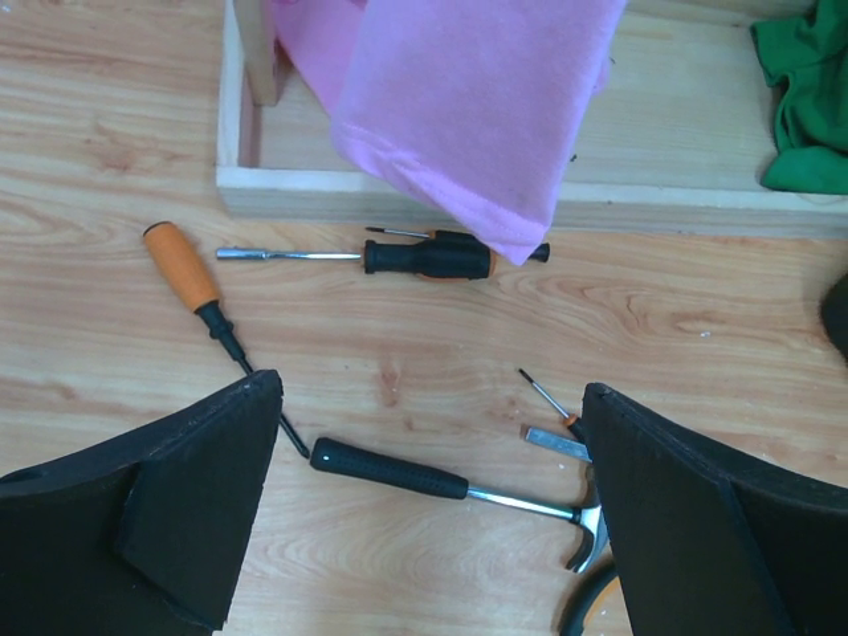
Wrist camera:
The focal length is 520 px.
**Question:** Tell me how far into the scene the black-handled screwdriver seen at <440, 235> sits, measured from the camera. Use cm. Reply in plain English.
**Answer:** Looks like 38.8 centimetres.

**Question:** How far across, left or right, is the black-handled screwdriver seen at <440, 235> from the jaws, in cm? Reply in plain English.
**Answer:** From here, 0.2 centimetres right.

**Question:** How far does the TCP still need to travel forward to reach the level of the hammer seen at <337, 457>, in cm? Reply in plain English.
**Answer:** That'd be 6.6 centimetres.

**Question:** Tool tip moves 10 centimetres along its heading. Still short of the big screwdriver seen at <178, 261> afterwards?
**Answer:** yes

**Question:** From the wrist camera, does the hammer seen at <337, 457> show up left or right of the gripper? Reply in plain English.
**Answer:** Easy: left.

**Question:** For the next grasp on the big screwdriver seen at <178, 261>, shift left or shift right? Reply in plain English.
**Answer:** left

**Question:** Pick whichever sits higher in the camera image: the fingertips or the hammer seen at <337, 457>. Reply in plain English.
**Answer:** The fingertips are higher in the camera image.

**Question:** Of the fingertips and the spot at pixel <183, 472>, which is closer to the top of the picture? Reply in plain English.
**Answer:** The fingertips are nearer the top of the picture than the spot at pixel <183, 472>.

